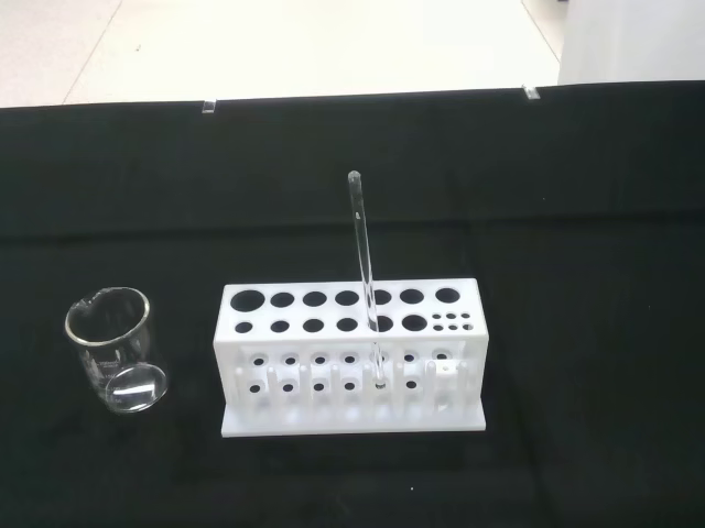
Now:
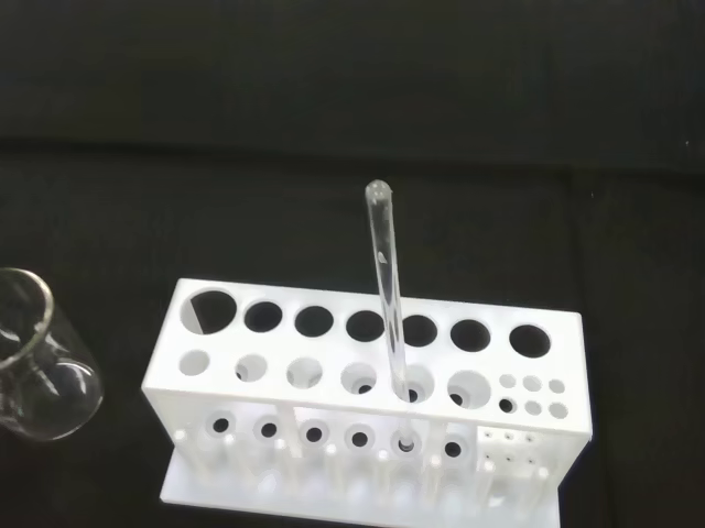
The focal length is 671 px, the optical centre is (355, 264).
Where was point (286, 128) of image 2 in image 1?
[272, 211]
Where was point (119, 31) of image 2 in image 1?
[140, 161]
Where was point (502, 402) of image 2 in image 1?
[435, 326]
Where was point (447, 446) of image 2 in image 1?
[408, 383]
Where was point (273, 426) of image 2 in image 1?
[290, 386]
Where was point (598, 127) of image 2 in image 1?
[486, 193]
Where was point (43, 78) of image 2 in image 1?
[89, 195]
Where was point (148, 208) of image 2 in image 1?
[181, 269]
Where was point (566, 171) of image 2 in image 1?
[467, 220]
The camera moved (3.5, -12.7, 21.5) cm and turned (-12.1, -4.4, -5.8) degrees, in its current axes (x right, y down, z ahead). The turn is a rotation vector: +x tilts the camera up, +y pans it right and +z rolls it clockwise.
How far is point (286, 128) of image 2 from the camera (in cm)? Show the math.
Same point in image 1: (272, 211)
Lens distortion: small
With the camera's turn undone = (272, 211) rotated by (12.1, 4.4, 5.8) degrees = (335, 59)
Shift in y = 59 − 128 = -69 px
Pixels from centre = 59 − 264 = -205 px
Depth = (focal length × move down − pixels from centre × move ahead) / shift = (671 × (-12.7) − (-205) × 21.5) / (-69) = (-8521.7 − (-4407.5)) / (-69) = -4114.2 / (-69) = 59.6 cm
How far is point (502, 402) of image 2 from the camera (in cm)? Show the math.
Same point in image 1: (435, 326)
Lens distortion: small
With the camera's turn undone = (435, 326) rotated by (12.1, 4.4, 5.8) degrees = (489, 194)
Shift in y = 194 − 402 = -208 px
Pixels from centre = 194 − 264 = -70 px
Depth = (focal length × move down − pixels from centre × move ahead) / shift = (671 × (-12.7) − (-70) × 21.5) / (-208) = (-8521.7 − (-1505)) / (-208) = -7016.7 / (-208) = 33.7 cm
